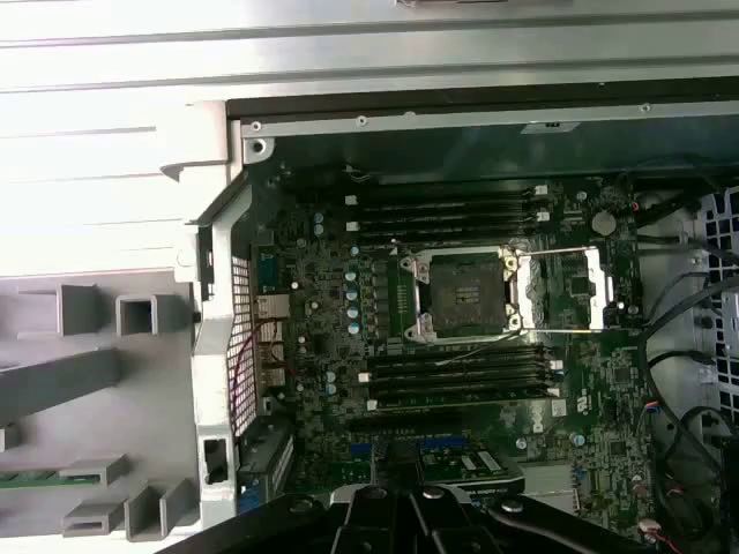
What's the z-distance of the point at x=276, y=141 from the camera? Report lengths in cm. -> Approximately 22.0 centimeters.
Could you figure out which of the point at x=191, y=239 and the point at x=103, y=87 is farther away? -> The point at x=103, y=87.
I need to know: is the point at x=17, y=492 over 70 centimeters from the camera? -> No.
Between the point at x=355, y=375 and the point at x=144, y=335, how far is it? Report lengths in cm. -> Approximately 17.5 centimeters.
